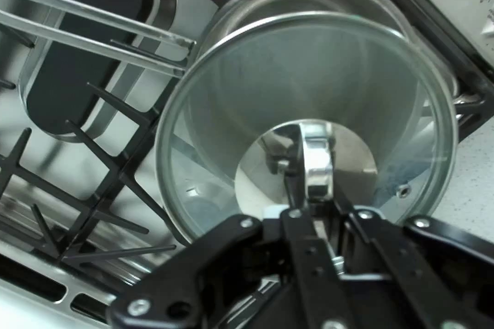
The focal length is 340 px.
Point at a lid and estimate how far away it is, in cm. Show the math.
Location: (310, 65)
Edges: (157, 134), (453, 107)
Size in pixels = √((453 - 157)² + (134 - 107)²) = 297 px
True size ≈ 16.1 cm
Depth = focal length · true size / size in pixels = 340 · 16.1 / 297 = 18.4 cm
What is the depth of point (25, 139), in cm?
37.9
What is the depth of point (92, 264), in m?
0.487
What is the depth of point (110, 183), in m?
0.406
